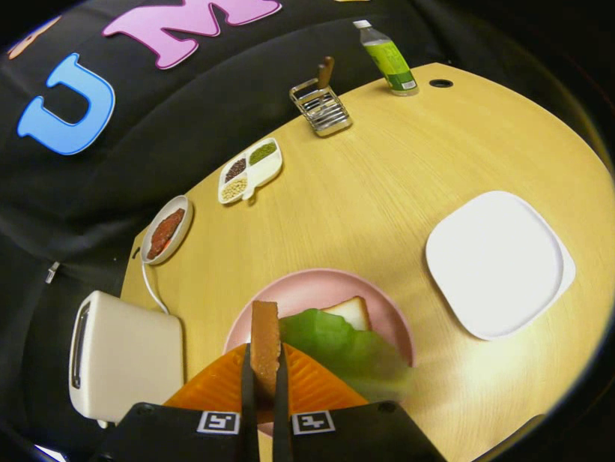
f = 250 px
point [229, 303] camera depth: 31.8 cm
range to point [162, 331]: 27.2 cm
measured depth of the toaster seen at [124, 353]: 19.8 cm
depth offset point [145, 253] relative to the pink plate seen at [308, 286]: 26.8 cm
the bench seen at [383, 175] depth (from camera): 31.4 cm
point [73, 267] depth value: 65.8 cm
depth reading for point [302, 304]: 25.3 cm
